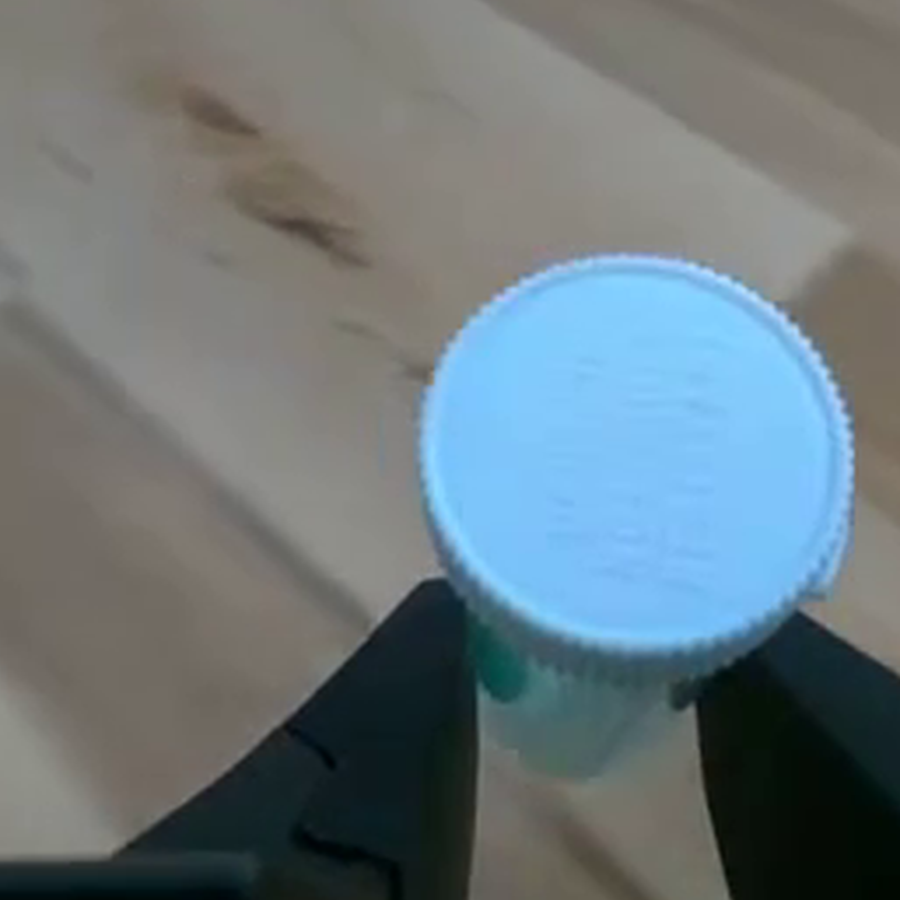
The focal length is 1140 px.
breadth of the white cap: 1.1 inches
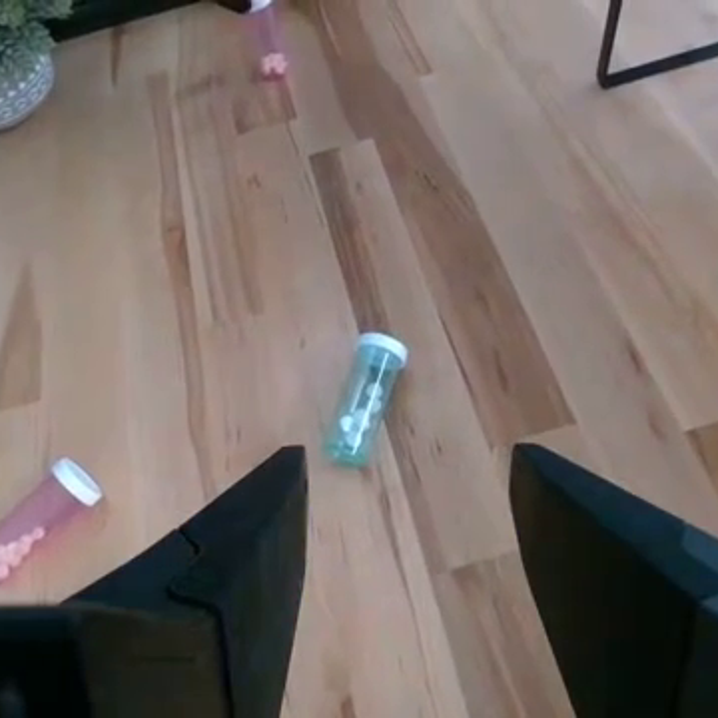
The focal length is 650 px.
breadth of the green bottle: 0.9 inches
